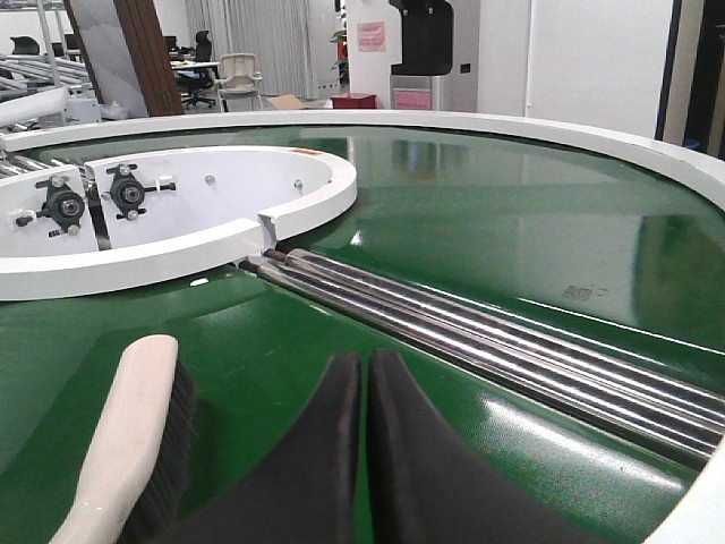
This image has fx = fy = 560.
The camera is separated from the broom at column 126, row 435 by 29.0 centimetres.
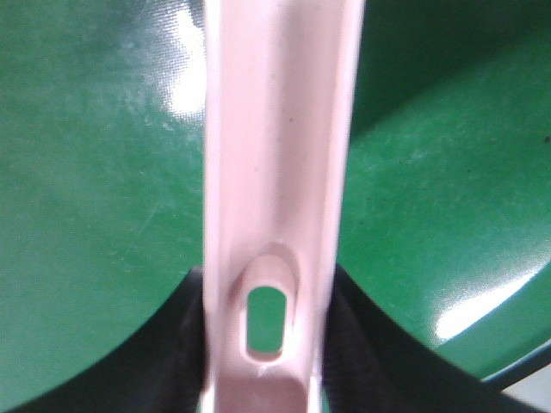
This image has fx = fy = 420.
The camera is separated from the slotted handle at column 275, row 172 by 11.2 centimetres.
